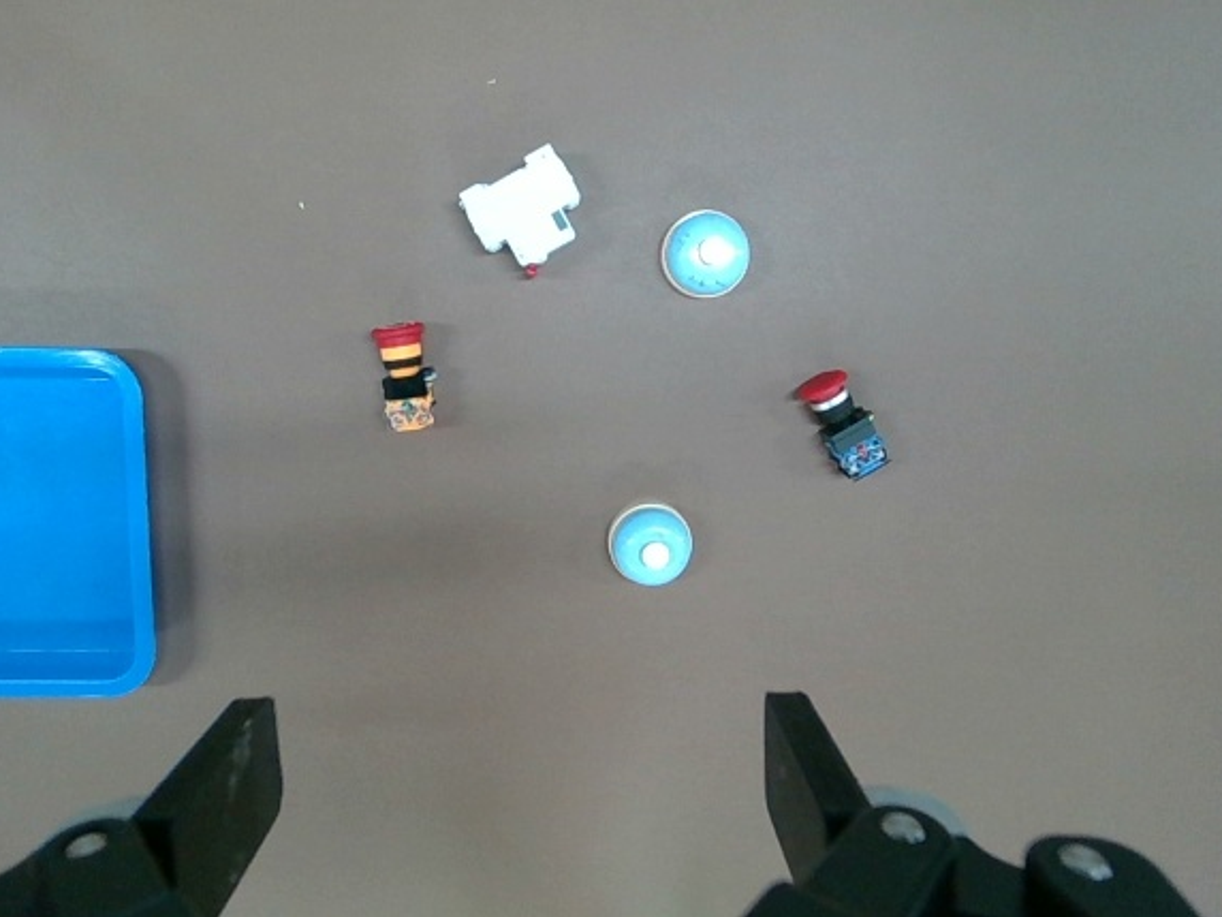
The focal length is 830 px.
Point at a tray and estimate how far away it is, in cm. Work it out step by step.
Position in the image: (18, 460)
Edges: (21, 349), (21, 695)
Size in pixels = 695 - 349 = 346 px
Physical size: about 26.2 cm
Distance = focal length * physical size / size in pixels = 830 * 26.2 / 346 = 62.8 cm
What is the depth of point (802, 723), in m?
0.132
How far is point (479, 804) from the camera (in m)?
0.670
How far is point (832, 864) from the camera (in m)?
0.099
